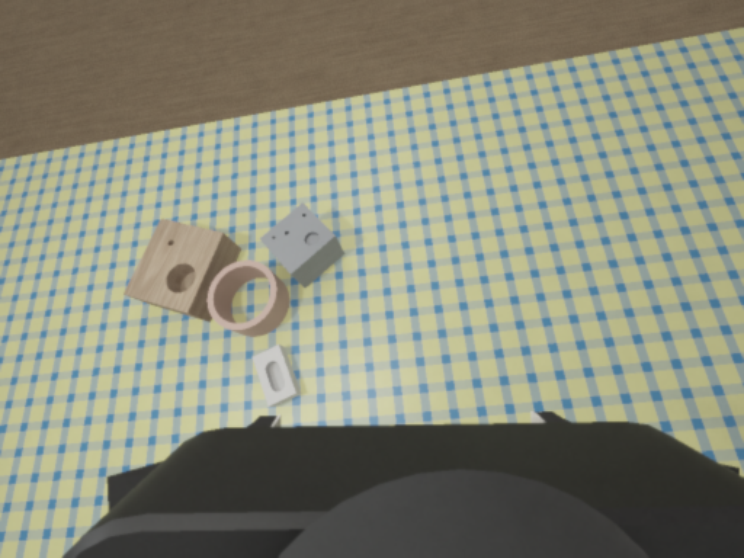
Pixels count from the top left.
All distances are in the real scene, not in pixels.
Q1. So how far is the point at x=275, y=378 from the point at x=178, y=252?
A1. 21 centimeters

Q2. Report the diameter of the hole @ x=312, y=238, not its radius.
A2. 2 centimeters

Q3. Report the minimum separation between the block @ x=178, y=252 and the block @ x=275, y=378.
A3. 9 centimeters

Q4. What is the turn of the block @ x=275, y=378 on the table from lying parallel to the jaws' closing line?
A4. 66°

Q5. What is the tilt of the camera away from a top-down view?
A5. 21°

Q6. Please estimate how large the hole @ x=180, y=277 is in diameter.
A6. 4 centimeters

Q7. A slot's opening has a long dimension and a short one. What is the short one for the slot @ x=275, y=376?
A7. 2 centimeters

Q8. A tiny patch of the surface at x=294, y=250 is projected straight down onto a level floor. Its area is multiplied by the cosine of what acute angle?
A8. 0°

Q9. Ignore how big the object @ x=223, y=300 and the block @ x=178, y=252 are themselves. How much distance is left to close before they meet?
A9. 1 centimeter

